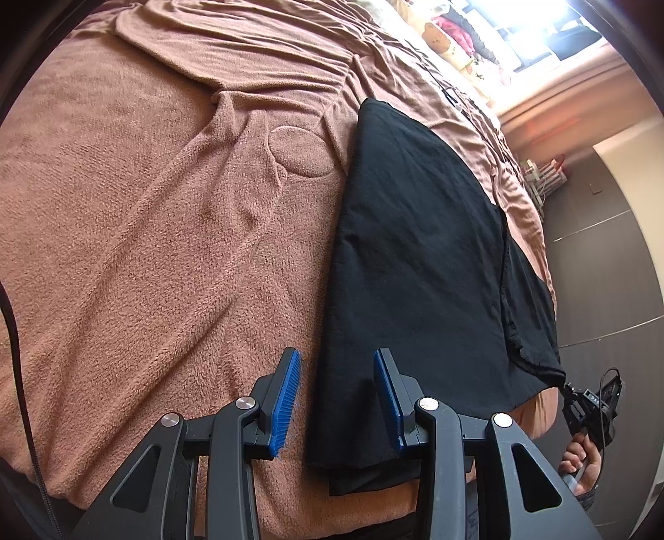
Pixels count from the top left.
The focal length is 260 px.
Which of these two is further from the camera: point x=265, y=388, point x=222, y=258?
point x=222, y=258
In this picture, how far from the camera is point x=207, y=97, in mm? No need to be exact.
130
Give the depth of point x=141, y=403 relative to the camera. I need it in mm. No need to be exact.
73
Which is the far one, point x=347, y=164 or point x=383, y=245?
point x=347, y=164
